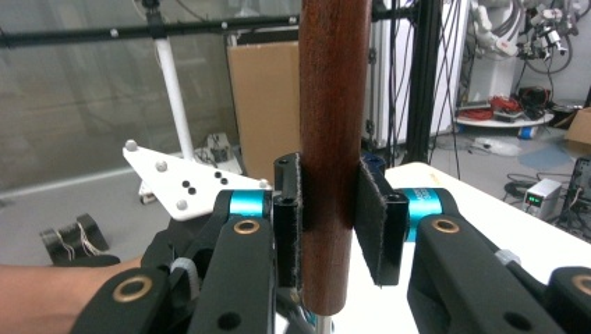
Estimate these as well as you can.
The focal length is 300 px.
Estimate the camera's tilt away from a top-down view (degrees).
65

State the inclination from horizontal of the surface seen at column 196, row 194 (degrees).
31

